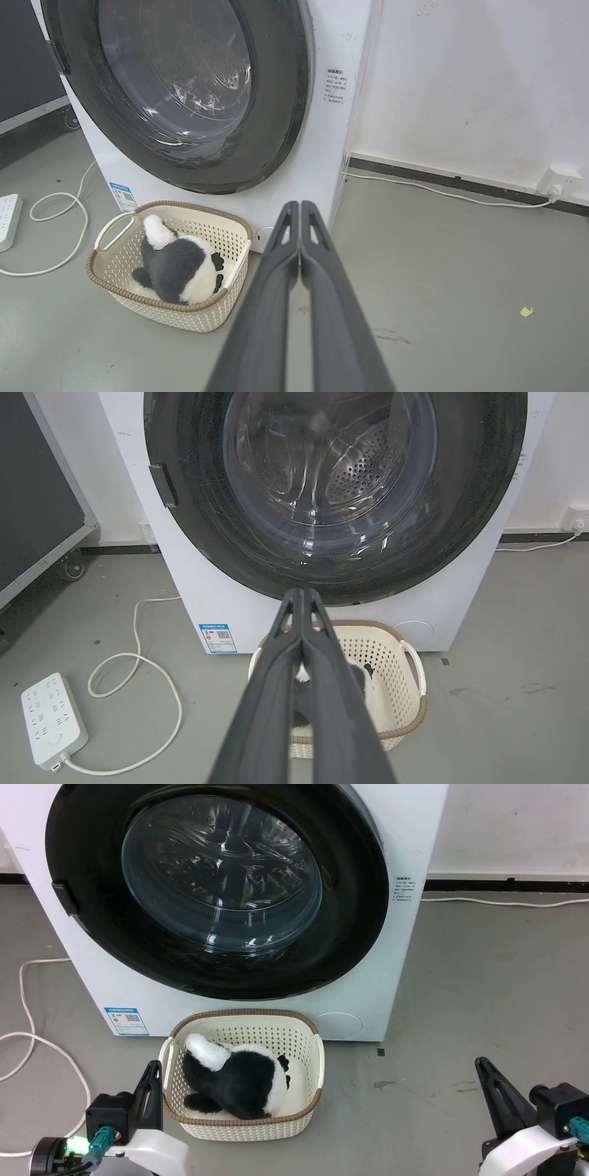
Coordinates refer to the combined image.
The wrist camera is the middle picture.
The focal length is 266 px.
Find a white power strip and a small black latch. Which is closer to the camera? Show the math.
White power strip: pixel (52, 719), depth: about 56.7 cm
Small black latch: pixel (161, 484), depth: about 36.2 cm
Compare the depths: 36.2 < 56.7
Closer to the camera: small black latch
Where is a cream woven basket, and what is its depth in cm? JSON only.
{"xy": [395, 688], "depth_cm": 53.2}
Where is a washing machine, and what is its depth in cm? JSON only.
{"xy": [191, 572], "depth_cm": 50.8}
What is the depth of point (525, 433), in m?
0.345
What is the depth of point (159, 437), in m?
0.335
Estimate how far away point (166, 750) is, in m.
0.532
